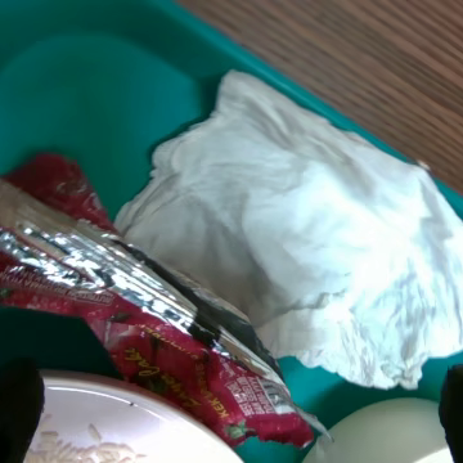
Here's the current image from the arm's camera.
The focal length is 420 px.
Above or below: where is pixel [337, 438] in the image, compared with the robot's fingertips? below
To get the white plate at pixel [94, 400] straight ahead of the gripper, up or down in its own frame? down
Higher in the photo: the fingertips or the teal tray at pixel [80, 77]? the teal tray at pixel [80, 77]
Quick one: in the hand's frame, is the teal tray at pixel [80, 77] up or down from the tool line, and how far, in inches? up: 2.3 in
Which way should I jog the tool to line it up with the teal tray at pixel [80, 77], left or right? left
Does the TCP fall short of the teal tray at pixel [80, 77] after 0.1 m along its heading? nope
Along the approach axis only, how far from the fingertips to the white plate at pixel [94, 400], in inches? 1.2 in
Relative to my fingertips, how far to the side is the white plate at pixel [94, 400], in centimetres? left: 5.0 cm
